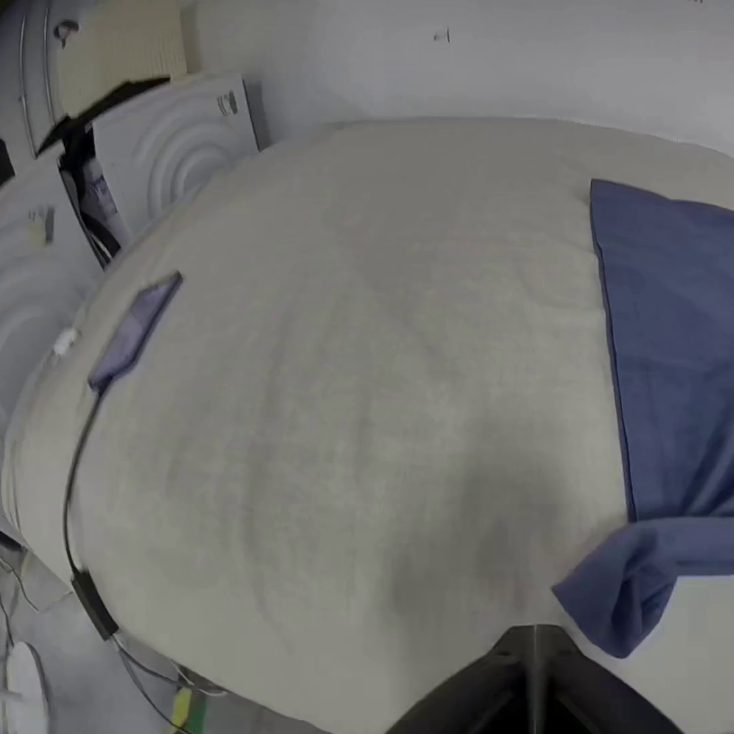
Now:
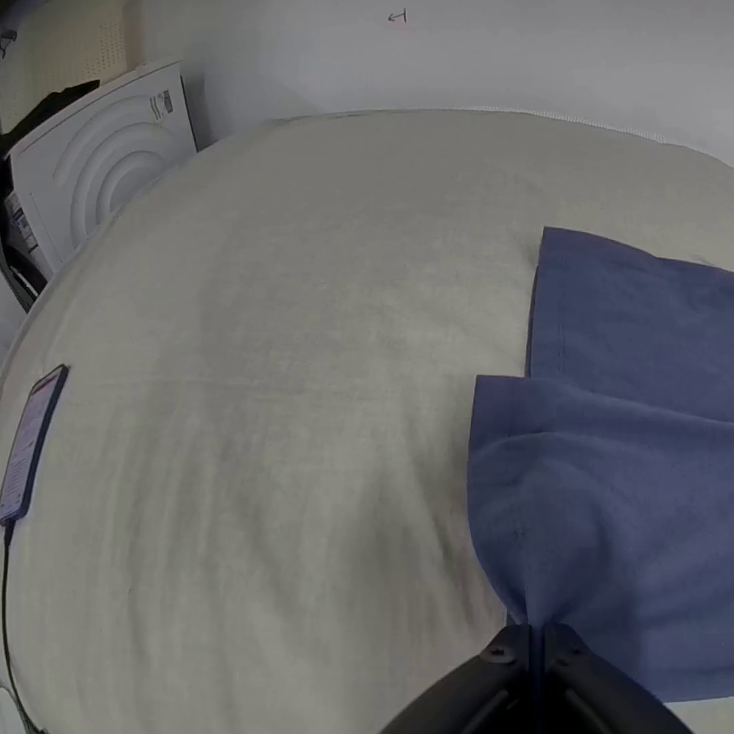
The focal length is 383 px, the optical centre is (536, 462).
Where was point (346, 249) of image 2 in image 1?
[541, 260]
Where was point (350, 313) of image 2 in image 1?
[561, 290]
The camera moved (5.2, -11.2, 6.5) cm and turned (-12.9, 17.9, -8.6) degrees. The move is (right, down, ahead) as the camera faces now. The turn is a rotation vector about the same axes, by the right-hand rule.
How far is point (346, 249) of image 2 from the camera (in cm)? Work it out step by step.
Match in image 1: (541, 260)
Lens distortion: too large to triangulate
Depth ~ 16.6 cm
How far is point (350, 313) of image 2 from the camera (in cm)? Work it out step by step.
Match in image 1: (561, 290)
Lens distortion: too large to triangulate
Depth ~ 15.9 cm
